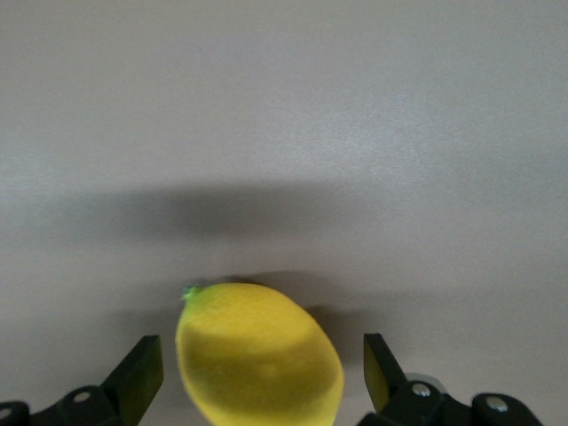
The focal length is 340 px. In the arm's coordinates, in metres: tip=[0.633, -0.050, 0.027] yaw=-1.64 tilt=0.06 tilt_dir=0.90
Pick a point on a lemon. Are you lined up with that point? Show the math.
Lemon: at (259, 364)
Spot straight below the gripper: (263, 339)
Gap right in the image: about 0.001 m
Gap up in the image: about 0.000 m
Image right, in the arm's axes = (cos(yaw), sin(yaw)) = (cos(-1.64), sin(-1.64)) = (-0.069, -0.998)
Image up, in the arm's axes = (-sin(yaw), cos(yaw)) = (0.998, -0.069)
Move = gap right * image right + gap up * image up = 0.001 * (-0.069, -0.998) + 0.000 * (0.998, -0.069) = (0.000, -0.001) m
Target = tip + move = (0.633, -0.050) + (0.000, -0.001) = (0.633, -0.051) m
Distance to move = sqrt(0.000^2 + (-0.001)^2) = 0.001 m
Lined up (within 0.02 m)? 0.001 < 0.02, so yes
